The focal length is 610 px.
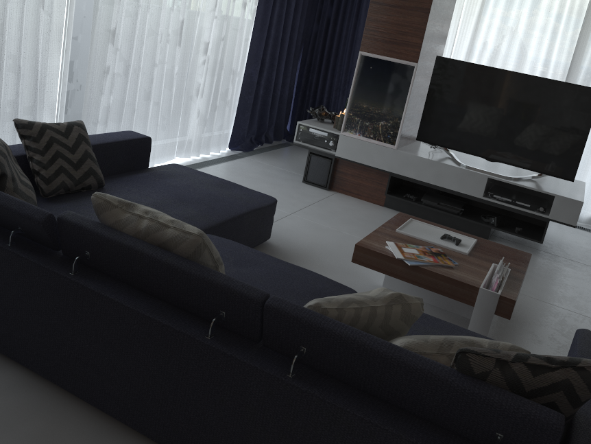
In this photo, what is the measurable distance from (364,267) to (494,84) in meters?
1.95

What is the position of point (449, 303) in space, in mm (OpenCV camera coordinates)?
(844, 444, 3382)

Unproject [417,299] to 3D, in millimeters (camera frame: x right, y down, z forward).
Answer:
(377, 237, 1899)

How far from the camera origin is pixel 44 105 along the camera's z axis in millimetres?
3760

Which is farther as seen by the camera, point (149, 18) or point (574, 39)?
point (574, 39)

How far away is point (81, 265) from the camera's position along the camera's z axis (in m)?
2.10

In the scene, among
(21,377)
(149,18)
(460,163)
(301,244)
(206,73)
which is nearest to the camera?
(21,377)

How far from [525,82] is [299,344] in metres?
3.53

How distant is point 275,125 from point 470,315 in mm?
3808

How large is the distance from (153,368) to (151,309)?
181 millimetres

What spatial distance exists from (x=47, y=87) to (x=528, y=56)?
435 cm

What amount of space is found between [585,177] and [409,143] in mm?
1816

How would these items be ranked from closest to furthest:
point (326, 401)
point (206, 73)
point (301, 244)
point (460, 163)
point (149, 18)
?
point (326, 401)
point (301, 244)
point (149, 18)
point (460, 163)
point (206, 73)

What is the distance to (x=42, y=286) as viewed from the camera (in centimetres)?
206

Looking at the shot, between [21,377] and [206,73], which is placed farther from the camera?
[206,73]

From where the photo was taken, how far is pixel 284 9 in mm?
5838

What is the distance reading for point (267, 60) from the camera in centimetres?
591

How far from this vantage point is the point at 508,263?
3.29 m

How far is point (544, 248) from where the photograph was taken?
15.9ft

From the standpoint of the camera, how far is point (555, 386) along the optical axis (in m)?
1.59

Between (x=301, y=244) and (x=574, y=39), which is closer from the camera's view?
(x=301, y=244)

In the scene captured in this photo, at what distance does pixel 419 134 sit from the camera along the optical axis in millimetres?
4954

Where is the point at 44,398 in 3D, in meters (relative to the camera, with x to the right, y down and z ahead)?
(-0.85, 0.60, 2.11)
